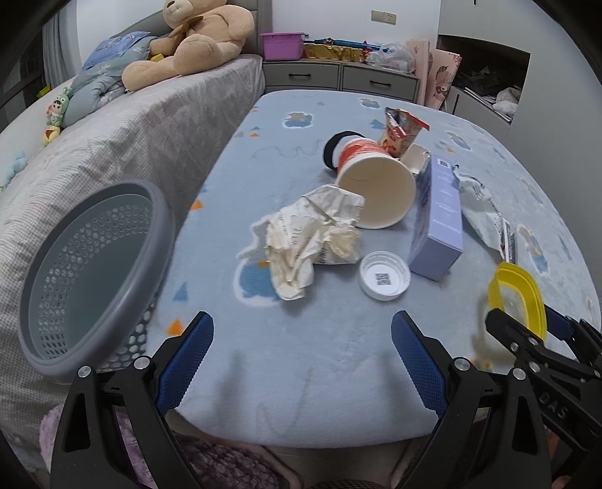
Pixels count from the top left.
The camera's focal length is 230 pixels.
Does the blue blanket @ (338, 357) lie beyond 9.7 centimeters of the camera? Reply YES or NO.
YES
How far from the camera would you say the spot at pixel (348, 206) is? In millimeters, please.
166 millimeters
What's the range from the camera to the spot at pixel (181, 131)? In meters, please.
0.540 meters
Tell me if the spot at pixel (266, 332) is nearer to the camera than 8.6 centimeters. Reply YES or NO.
NO
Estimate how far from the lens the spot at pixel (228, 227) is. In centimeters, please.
20.7 centimeters
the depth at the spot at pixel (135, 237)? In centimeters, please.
29.2 centimeters
